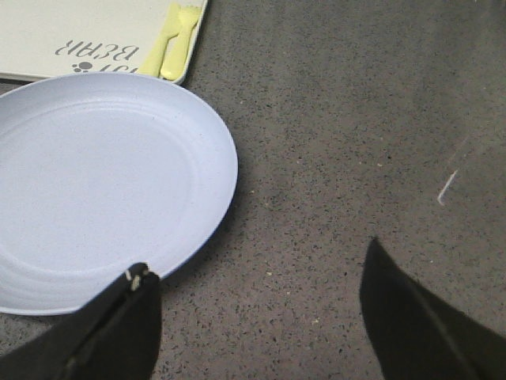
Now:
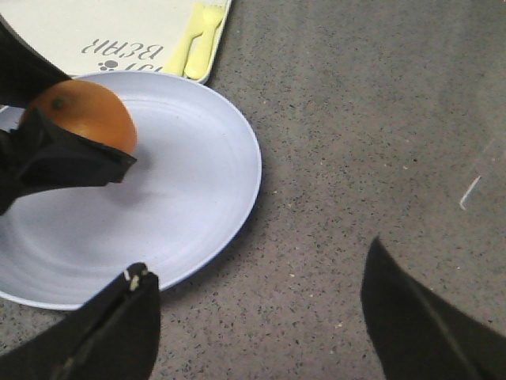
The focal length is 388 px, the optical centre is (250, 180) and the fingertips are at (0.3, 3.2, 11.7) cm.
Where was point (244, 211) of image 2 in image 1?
[220, 212]
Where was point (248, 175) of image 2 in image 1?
[224, 175]
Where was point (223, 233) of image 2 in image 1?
[199, 234]
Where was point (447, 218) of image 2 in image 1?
[420, 214]
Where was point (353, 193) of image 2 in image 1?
[329, 191]
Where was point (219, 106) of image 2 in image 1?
[195, 107]
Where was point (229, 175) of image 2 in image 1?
[206, 175]
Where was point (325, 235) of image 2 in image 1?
[302, 233]
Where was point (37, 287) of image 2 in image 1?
[9, 293]
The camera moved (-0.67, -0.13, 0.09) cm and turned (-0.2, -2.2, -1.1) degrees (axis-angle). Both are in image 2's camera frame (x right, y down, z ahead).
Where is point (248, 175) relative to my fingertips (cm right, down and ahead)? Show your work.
In image 1: (224, 175)
Lens distortion: small
Without the rotation = (224, 175) rotated by (0.2, 2.2, 1.1) degrees = (239, 173)
Disparity in x = 239 - 248 = -9 px, too small to triangulate
Estimated depth ~ 30.2 cm
Right of the camera = (x - centre x) * depth / focal length = (248 - 250) * 30.2 / 388 = -0.2 cm
Down from the camera = (y - centre y) * depth / focal length = (175 - 180) * 30.2 / 388 = -0.4 cm
Offset = (right, down, depth) - fingertips = (-0.2, -0.4, 30.2) - (0.3, 3.2, 11.7) = (-0.5, -3.6, 18.5) cm
Would closing now pinch that exact spot? no
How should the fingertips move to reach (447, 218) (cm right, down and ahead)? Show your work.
In image 1: (420, 214)
Lens distortion: small, but the point shifts too little to triangulate reliably
Estimated depth ~ 31.0 cm
Right of the camera ~ 15.5 cm
Down from the camera ~ 3.0 cm
Offset = (right, down, depth) - fingertips = (15.5, 3.0, 31.0) - (0.3, 3.2, 11.7) = (15.2, -0.2, 19.3) cm
Would closing now pinch that exact spot? no
